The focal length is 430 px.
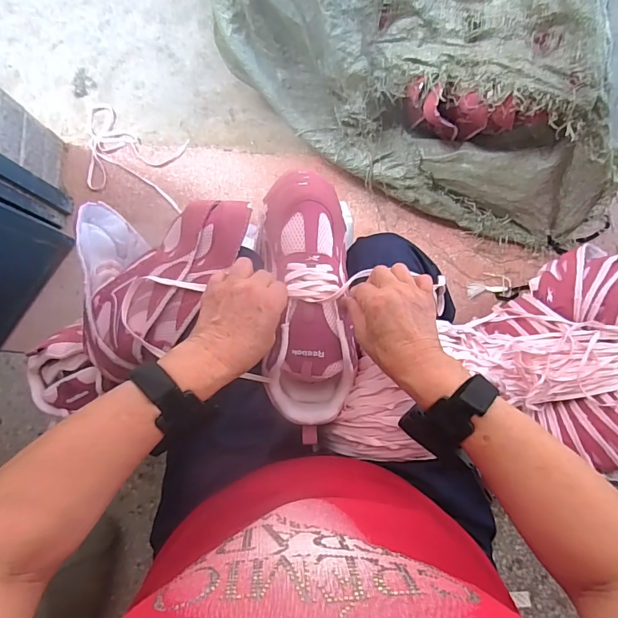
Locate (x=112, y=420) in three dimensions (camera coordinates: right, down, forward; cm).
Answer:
(-14.0, 8.0, 30.3)

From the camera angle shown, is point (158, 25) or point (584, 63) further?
point (158, 25)

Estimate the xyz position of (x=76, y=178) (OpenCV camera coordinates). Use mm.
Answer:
(-542, -303, 990)

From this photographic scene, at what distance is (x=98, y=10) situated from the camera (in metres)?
1.182

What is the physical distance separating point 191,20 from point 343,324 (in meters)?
1.114

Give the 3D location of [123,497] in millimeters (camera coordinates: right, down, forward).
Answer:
(-390, 396, 896)

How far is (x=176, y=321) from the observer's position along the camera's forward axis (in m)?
0.486

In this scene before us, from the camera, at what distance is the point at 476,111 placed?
74.6cm

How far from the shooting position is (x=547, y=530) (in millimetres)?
292

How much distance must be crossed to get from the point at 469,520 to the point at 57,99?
1.277 m

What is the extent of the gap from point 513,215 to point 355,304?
652mm

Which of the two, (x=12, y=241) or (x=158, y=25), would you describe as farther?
(x=158, y=25)

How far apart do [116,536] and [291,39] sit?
107.1 centimetres

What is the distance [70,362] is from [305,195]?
417mm

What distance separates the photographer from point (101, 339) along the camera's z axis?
52.3 cm

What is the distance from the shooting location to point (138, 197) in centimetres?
98.7

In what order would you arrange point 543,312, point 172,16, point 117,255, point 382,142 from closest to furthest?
point 117,255 → point 543,312 → point 382,142 → point 172,16

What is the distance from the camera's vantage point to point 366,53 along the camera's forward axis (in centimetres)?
84.9

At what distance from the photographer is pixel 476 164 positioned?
84.3cm

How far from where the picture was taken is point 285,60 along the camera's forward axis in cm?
89.2

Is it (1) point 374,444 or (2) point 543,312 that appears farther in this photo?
(2) point 543,312

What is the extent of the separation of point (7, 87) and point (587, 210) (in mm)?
1409

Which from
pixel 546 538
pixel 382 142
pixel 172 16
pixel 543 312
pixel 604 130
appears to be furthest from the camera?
pixel 172 16
